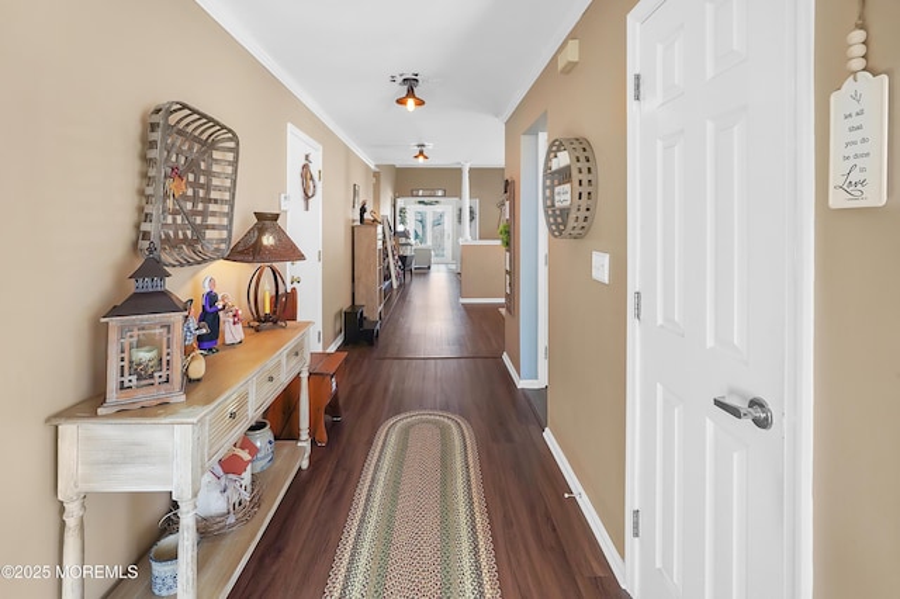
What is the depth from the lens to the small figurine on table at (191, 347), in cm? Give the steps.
Opposite edges: (191, 298), (191, 381)
Real size across the line of sight: about 30.7 cm
Apparent size = 381 - 298 = 83 px
Focal length: about 500 px
Distance = focal length * real size / apparent size = 500 * 30.7 / 83 = 184.9 cm
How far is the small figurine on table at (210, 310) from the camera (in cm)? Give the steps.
Opposite edges: (214, 279), (205, 354)
Real size across the line of sight: about 32.8 cm
Apparent size = sqrt((214 - 205)^2 + (354 - 279)^2) = 76 px
Distance = focal length * real size / apparent size = 500 * 32.8 / 76 = 215.8 cm
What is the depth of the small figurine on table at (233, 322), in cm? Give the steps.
Opposite edges: (227, 293), (228, 345)
Real size across the line of sight: about 24.3 cm
Apparent size = sqrt((228 - 227)^2 + (345 - 293)^2) = 52 px
Distance = focal length * real size / apparent size = 500 * 24.3 / 52 = 233.7 cm
